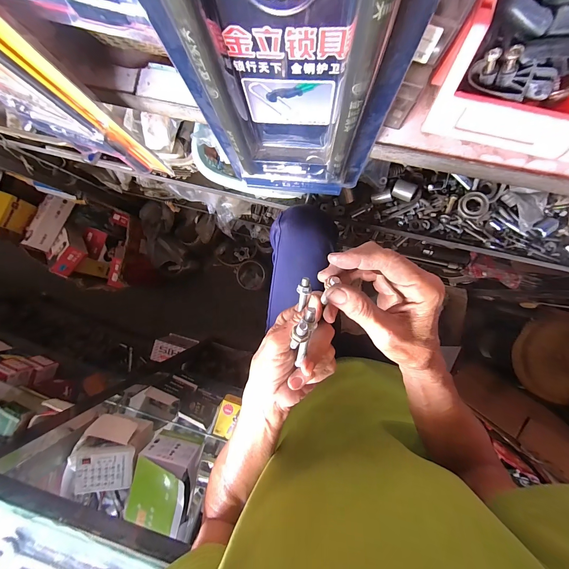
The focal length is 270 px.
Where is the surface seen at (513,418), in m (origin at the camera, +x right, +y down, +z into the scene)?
(0.663, 0.387, 0.771)

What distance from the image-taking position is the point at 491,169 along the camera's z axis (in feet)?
0.76

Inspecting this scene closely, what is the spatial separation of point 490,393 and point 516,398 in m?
0.07

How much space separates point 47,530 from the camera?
1.059 ft

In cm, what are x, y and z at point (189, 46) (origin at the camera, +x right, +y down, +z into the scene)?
(-4.8, -12.0, 13.5)

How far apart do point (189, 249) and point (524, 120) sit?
1.13 metres

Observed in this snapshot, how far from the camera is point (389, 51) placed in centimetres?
14.3

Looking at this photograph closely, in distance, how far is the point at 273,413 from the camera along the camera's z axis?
277 millimetres

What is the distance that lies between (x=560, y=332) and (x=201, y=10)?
3.970ft

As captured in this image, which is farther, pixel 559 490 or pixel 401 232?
pixel 401 232

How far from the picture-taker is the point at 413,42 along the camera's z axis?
5.49 inches

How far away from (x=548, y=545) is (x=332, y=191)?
1.158 ft

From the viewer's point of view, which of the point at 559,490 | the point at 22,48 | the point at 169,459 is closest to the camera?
the point at 22,48

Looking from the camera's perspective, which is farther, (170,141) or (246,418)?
(170,141)

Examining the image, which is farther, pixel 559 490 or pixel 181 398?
pixel 181 398

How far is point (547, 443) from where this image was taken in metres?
0.73

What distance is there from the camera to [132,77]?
256 mm

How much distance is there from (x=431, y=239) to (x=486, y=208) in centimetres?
9.9

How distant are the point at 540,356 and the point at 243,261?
1114 millimetres

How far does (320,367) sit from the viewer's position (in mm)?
250

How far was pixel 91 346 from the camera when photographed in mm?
1213

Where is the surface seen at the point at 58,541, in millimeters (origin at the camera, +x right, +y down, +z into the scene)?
(-272, 309, 320)

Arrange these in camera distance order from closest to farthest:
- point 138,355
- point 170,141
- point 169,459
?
point 170,141 < point 169,459 < point 138,355
